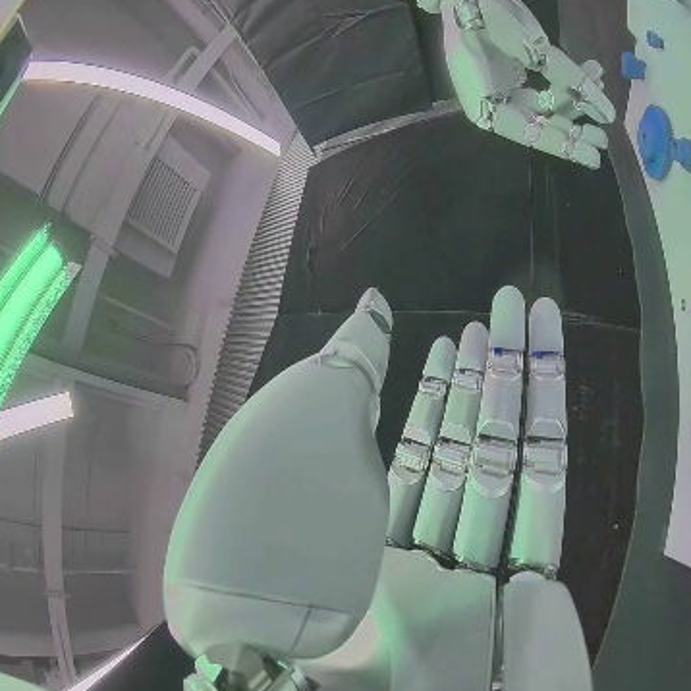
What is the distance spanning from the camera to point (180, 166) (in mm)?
1596

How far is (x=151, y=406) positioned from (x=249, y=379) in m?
0.855

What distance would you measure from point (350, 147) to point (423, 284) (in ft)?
2.745

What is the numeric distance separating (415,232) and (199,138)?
6.267 feet

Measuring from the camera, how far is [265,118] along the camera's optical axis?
1857 millimetres

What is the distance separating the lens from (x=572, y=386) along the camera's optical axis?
0.493 meters

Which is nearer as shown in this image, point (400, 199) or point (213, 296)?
point (400, 199)

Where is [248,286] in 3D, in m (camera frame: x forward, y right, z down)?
(1.407, -0.542, -0.273)

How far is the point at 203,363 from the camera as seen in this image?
145.8 cm

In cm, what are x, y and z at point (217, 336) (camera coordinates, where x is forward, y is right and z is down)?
(144.9, -75.7, -5.8)

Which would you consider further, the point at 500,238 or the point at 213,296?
the point at 213,296

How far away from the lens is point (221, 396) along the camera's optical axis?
1277mm

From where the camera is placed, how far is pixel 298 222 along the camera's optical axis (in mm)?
1292

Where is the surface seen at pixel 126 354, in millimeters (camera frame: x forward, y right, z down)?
(1294, -1348, -10)

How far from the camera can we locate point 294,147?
1641 millimetres

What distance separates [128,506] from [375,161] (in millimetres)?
2073

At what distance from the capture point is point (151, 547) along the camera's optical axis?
112.1 cm

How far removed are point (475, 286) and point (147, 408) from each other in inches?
72.55

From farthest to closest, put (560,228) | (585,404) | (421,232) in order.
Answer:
1. (421,232)
2. (560,228)
3. (585,404)

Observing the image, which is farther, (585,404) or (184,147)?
(184,147)

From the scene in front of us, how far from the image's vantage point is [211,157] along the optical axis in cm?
183.5

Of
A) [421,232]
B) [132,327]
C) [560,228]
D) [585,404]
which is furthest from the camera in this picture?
[132,327]

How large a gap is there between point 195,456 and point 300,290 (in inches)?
36.88
